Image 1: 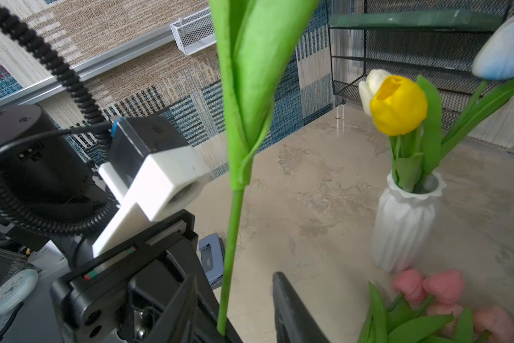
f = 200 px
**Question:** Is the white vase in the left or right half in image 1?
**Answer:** Right.

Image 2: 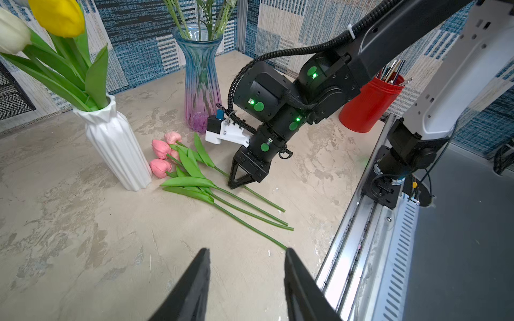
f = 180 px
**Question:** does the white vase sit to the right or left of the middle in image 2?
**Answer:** Left.

